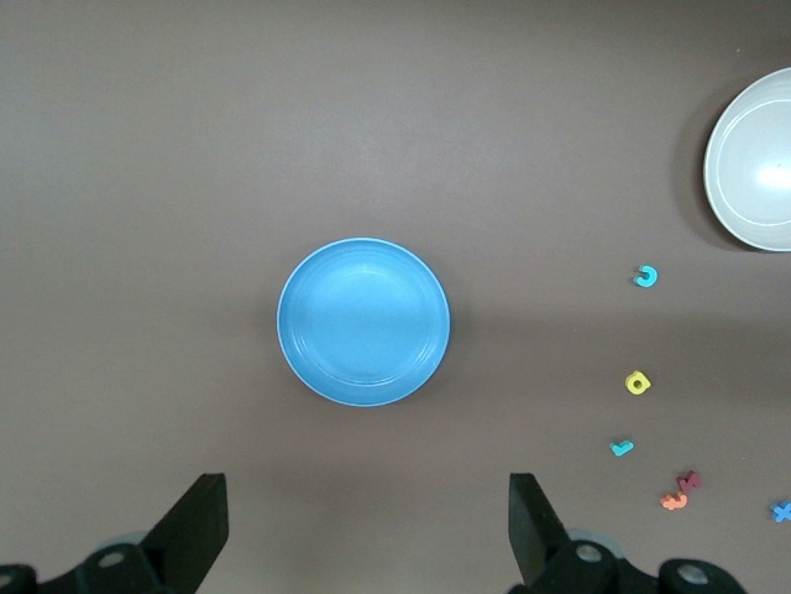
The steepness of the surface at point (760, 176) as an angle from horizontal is 3°.
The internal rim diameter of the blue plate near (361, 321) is 18.6 cm.
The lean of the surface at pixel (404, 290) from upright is 85°.
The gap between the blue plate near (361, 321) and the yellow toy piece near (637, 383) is 23.1 cm.
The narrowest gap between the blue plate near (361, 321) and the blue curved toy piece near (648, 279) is 22.5 cm.
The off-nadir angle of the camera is 9°.
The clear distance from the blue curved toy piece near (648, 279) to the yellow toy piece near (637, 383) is 10.1 cm.
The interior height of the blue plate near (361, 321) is 1.9 cm.
